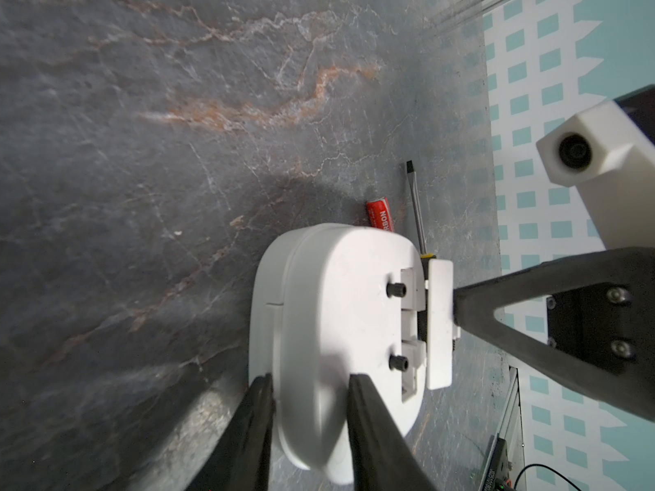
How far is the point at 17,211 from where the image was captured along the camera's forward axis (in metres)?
0.061

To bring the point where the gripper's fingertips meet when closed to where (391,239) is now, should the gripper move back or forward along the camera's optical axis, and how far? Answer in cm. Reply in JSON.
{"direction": "forward", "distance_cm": 3.2}

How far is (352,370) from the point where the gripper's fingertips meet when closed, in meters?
0.018

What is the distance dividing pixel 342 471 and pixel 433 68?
13.44 inches

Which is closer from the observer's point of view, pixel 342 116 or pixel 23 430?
pixel 23 430

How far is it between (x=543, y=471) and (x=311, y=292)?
76.8 cm

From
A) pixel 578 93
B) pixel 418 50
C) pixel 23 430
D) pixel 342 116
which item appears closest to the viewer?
pixel 23 430

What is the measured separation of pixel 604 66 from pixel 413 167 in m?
0.524

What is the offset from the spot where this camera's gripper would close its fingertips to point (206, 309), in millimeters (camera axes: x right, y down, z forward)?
(-37, -26, 2)

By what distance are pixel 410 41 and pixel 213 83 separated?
0.228 meters

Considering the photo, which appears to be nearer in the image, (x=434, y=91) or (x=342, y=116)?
(x=342, y=116)

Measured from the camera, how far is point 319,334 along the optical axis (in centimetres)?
8.8

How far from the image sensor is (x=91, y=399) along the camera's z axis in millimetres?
72

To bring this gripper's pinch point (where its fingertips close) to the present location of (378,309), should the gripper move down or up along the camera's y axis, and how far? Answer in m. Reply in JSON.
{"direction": "up", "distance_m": 0.023}

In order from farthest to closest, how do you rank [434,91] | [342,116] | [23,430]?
[434,91] > [342,116] > [23,430]

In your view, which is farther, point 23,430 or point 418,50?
point 418,50

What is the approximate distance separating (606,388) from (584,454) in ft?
2.109

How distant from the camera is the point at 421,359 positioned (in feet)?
0.451

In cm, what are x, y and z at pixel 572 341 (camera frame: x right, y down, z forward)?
(12.7, 4.7, 15.6)

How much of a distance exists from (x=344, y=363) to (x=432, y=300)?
0.068 meters

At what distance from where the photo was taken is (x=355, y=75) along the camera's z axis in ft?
0.597

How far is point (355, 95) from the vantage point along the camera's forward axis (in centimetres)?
18.1

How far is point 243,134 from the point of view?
113 mm

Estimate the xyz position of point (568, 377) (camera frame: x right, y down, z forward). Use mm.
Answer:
(112, 58, 140)

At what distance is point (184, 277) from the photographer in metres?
0.093

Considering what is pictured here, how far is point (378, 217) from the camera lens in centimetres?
18.5

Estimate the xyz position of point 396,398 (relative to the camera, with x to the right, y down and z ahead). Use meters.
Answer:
(0.030, 0.063, 0.126)
